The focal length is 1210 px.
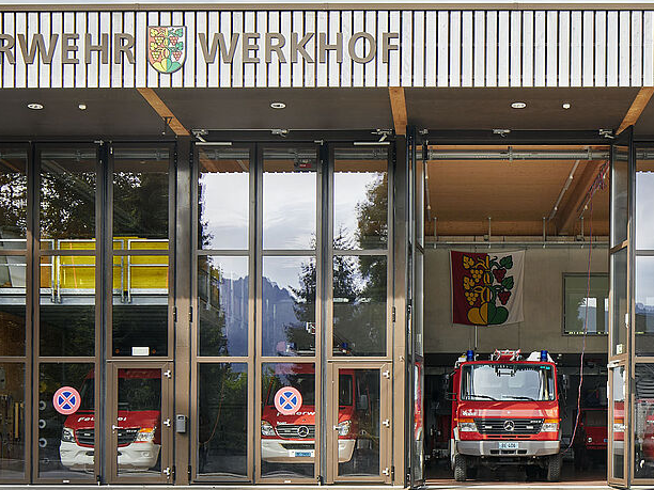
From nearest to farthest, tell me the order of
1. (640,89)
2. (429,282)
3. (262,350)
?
(640,89) → (262,350) → (429,282)

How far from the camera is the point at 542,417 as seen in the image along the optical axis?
64.5 feet

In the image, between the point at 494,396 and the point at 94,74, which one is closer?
the point at 94,74

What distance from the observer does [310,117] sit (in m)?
17.3

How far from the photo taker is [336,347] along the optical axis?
17860 mm

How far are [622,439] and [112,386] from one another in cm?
755

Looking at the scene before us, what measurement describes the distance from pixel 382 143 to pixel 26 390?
6340mm

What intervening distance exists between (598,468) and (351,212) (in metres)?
8.44

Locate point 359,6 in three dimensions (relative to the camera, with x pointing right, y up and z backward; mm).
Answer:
(428, 3116, -15773)

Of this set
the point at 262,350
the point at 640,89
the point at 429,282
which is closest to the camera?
the point at 640,89

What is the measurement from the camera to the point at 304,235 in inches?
712

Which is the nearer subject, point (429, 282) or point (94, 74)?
point (94, 74)

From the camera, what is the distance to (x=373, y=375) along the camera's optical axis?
1774 centimetres

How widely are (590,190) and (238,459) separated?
881 centimetres

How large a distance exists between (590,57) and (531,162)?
4.84 meters

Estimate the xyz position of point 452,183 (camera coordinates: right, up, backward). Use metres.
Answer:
(2.47, 1.22, -23.64)

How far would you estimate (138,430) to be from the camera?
1813cm

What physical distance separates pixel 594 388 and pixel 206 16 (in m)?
14.7

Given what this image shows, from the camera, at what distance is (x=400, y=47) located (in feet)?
51.1

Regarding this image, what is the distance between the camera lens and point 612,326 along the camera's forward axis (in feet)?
58.4

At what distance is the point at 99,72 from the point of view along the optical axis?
15889 millimetres

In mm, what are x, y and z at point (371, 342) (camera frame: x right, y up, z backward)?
(658, -1432, -17815)

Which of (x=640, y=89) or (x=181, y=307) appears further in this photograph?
(x=181, y=307)
